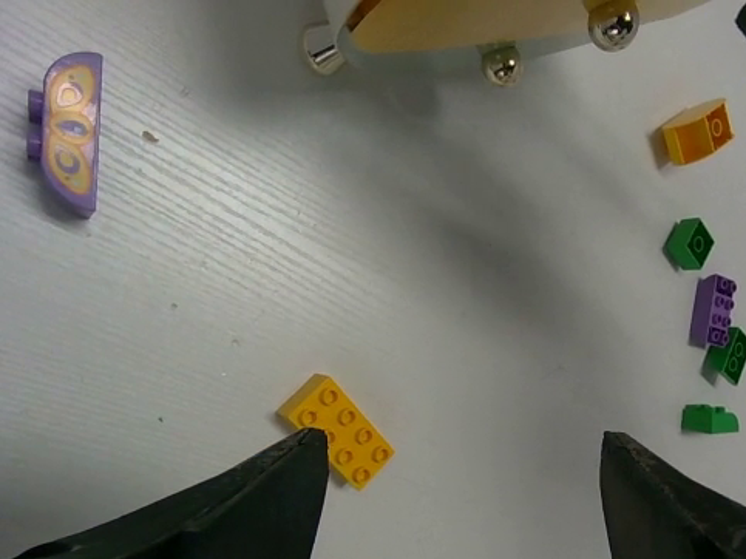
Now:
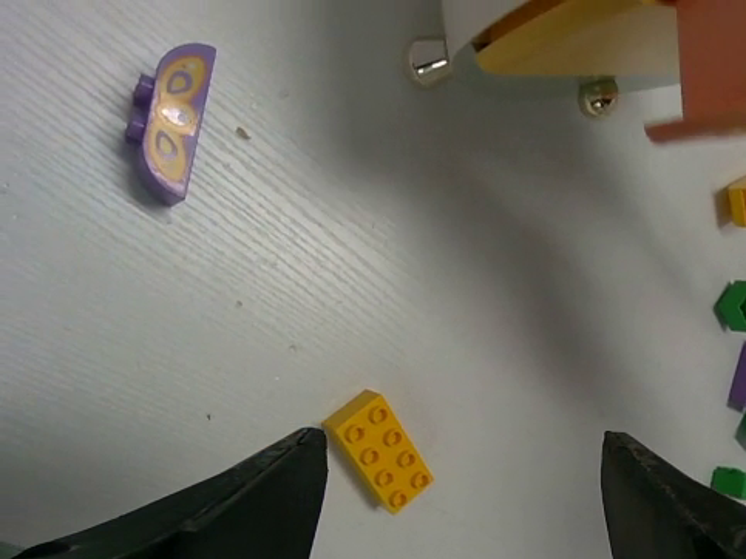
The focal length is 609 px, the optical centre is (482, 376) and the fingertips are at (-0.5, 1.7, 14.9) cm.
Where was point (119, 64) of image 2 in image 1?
[9, 82]
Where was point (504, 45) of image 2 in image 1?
[373, 20]
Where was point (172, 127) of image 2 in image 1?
[69, 140]
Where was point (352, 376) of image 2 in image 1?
[300, 362]
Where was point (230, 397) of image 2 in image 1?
[180, 398]
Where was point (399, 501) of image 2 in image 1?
[362, 476]
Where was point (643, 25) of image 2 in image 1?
out of view
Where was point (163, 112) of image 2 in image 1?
[57, 125]
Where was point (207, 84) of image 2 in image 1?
[99, 92]
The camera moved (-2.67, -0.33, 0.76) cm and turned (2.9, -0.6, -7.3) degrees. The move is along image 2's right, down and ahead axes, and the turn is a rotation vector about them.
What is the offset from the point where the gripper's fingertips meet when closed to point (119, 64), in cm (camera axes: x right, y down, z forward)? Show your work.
Same point in image 1: (9, 82)
Lens distortion: small
With the camera's turn undone = (9, 82) rotated by (-2.9, 0.6, 7.3) degrees = (68, 66)
Shift in x = 68 - 119 = -51 px
Pixels from centre = 68 - 482 = -414 px
Depth = (focal length × move right - pixels from centre × move ahead) / shift = (609 × (-2.67) - (-414) × 0.76) / (-51) = (-1626.03 - (-314.64)) / (-51) = -1311.39 / (-51) = 25.7 cm
Right of the camera ≈ -15.6 cm
Down from the camera ≈ -13.4 cm
Offset = (right, down, depth) - fingertips = (-15.6, -13.4, 25.7) - (-0.5, 1.7, 14.9) = (-15.1, -15.1, 10.8) cm
Between the fingers? no
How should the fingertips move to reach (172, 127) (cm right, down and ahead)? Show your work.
Same point in image 1: (69, 140)
Lens distortion: small
With the camera's turn undone = (69, 140) rotated by (-2.9, 0.6, 7.3) degrees = (117, 128)
Shift in x = 117 - 172 = -55 px
Pixels from centre = 117 - 482 = -365 px
Depth = (focal length × move right - pixels from centre × move ahead) / shift = (609 × (-2.67) - (-365) × 0.76) / (-55) = (-1626.03 - (-277.4)) / (-55) = -1348.63 / (-55) = 24.5 cm
Right of the camera ≈ -12.7 cm
Down from the camera ≈ -10.2 cm
Offset = (right, down, depth) - fingertips = (-12.7, -10.2, 24.5) - (-0.5, 1.7, 14.9) = (-12.2, -11.9, 9.6) cm
Between the fingers? no
